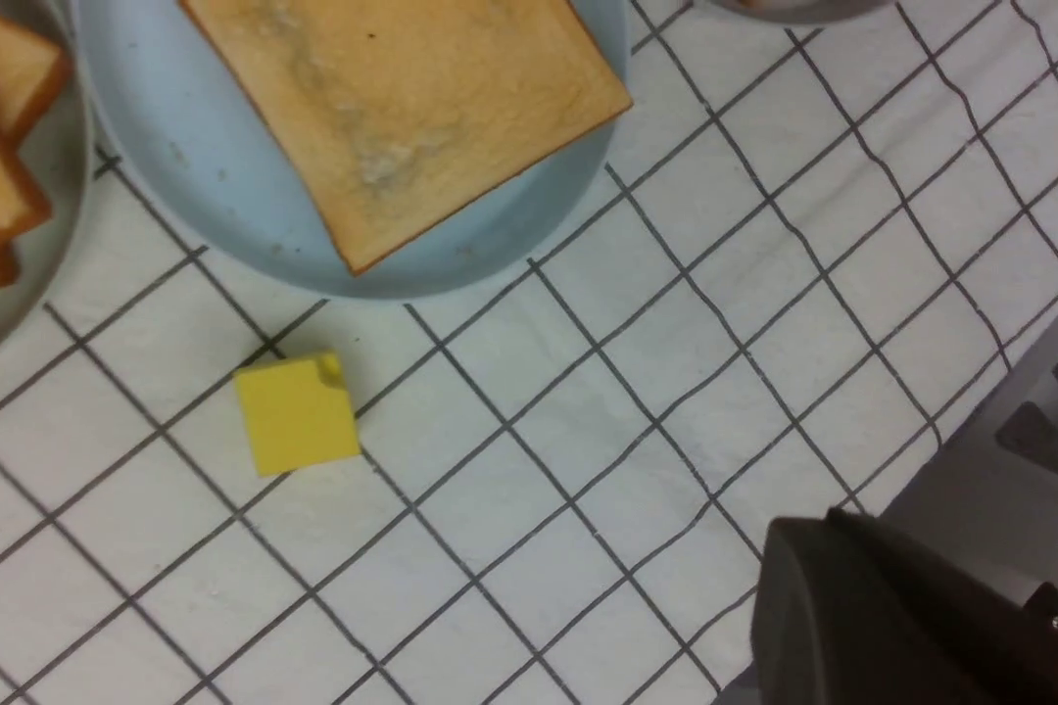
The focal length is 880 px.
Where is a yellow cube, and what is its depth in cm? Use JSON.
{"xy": [297, 413], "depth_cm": 29.4}
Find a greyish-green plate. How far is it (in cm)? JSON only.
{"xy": [7, 305], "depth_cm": 29.9}
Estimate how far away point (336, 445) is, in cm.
29.8
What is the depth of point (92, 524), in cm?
31.4
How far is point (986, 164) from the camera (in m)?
0.39
